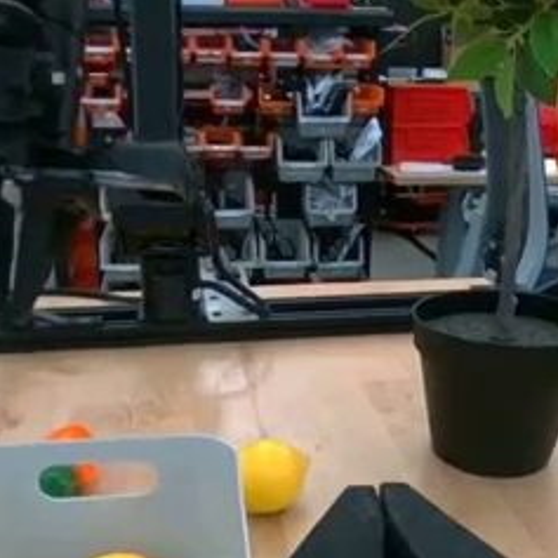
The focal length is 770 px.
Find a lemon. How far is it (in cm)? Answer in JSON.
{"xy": [274, 462], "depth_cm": 44.2}
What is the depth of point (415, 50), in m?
2.72
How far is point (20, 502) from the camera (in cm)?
36.5
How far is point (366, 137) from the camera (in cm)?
234.4
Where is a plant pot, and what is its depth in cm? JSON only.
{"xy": [497, 382], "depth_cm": 45.8}
